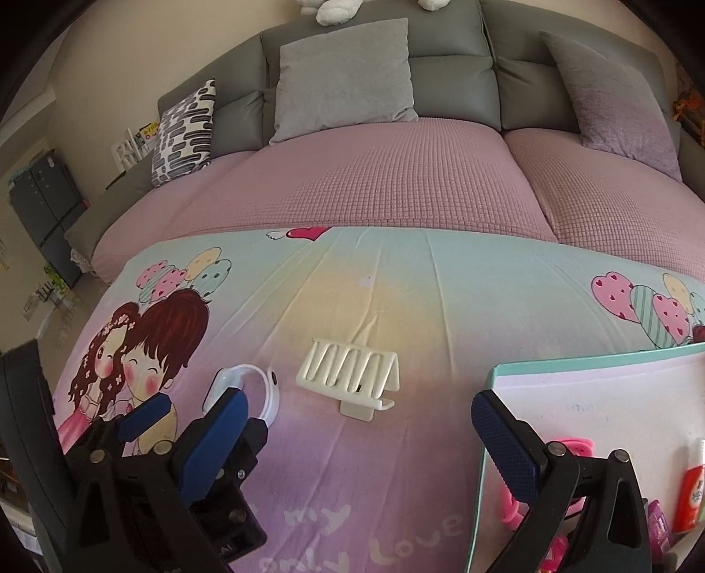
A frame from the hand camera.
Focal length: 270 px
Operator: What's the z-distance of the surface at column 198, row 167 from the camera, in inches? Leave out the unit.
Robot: 29.7
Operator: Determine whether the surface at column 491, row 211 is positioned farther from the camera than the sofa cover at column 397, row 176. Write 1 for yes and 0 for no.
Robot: 0
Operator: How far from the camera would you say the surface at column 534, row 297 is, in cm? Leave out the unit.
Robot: 18.2
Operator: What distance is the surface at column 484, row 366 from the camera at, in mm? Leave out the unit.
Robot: 161
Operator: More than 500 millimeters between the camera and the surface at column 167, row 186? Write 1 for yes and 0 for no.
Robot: 1
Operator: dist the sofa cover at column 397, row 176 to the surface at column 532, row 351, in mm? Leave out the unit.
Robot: 296
